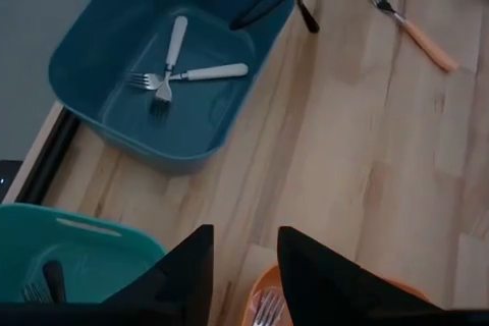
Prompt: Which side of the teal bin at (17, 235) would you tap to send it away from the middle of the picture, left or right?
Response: Right.

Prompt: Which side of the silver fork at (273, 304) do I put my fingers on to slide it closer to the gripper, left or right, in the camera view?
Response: Right.

